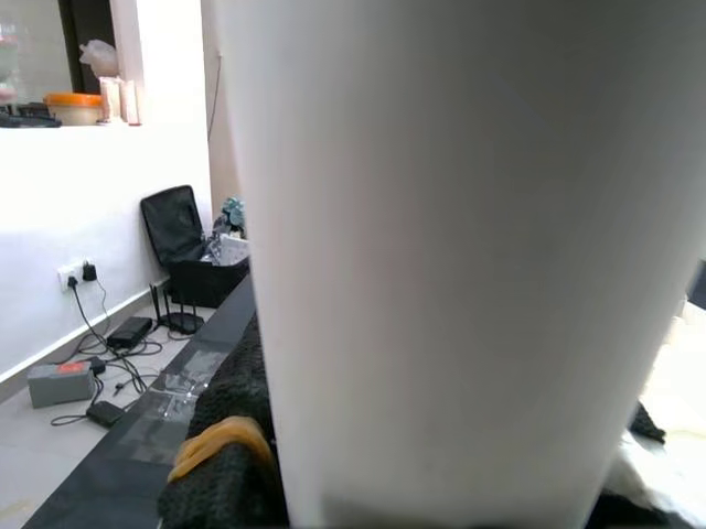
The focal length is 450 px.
Quick one: depth of the spot at 184,373? I need it in cm.
41.0
Check whether the distance from the camera to the spot at 323,504 exceeds 20 cm. Write 1 for yes and 0 for no.
0
How far is the spot at 608,40 from me, looking through this camera? I need it in cm.
4.9
depth from camera for the spot at 314,327
I need it in cm.
6.2
